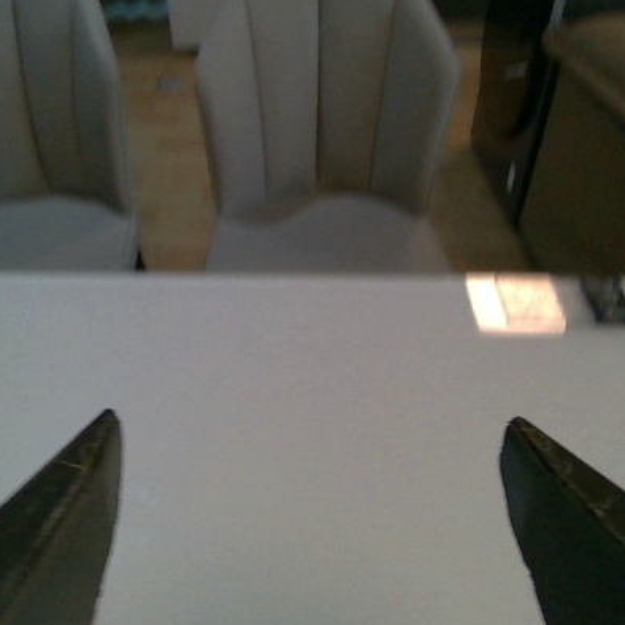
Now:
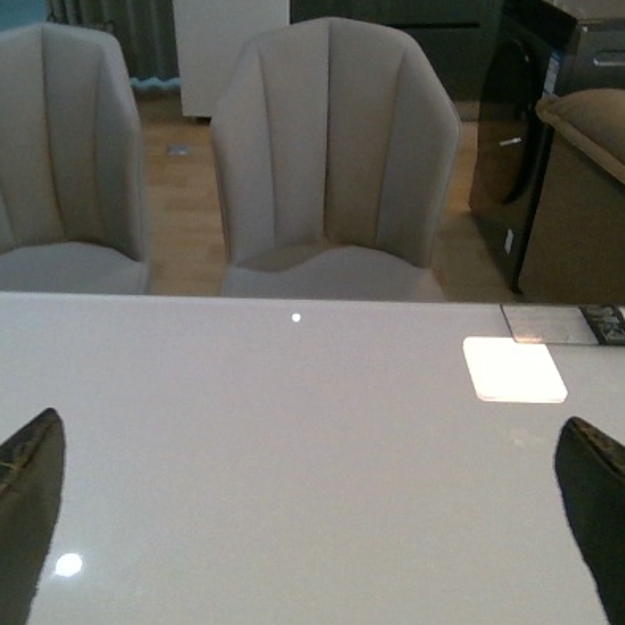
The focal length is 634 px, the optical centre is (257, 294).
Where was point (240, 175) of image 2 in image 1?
[227, 125]
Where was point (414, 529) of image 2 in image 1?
[397, 530]
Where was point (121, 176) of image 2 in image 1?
[102, 129]
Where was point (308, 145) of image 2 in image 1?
[298, 91]
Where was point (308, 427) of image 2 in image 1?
[291, 417]
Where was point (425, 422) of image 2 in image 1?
[412, 410]
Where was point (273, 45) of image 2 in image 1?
out of view
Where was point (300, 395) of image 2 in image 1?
[283, 382]
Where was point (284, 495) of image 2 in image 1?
[264, 495]
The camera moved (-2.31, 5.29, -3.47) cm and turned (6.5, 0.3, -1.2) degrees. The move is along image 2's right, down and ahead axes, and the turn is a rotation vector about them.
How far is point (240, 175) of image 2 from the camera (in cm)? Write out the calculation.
In image 1: (227, 125)
Lens distortion: small
Corrected for the turn = (227, 125) rotated by (-6.5, -0.3, 1.2) degrees = (227, 199)
Parallax in y = 199 - 175 = 24 px
Pixels from centre = 199 - 294 = -95 px
Depth = (focal length * move down - pixels from centre * move ahead) / parallax = (634 * 5.29 - (-95) * (-3.47)) / 24 = (3353.86 - 329.65) / 24 = 3024.21 / 24 = 126.0 cm
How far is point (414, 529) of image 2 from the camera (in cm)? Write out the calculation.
In image 1: (397, 530)
Lens distortion: small
Corrected for the turn = (397, 530) rotated by (-6.5, -0.3, 1.2) degrees = (395, 619)
Parallax in y = 619 - 529 = 90 px
Pixels from centre = 619 - 294 = 325 px
Depth = (focal length * move down - pixels from centre * move ahead) / parallax = (634 * 5.29 - 325 * (-3.47)) / 90 = (3353.86 - (-1127.75)) / 90 = 4481.61 / 90 = 49.8 cm
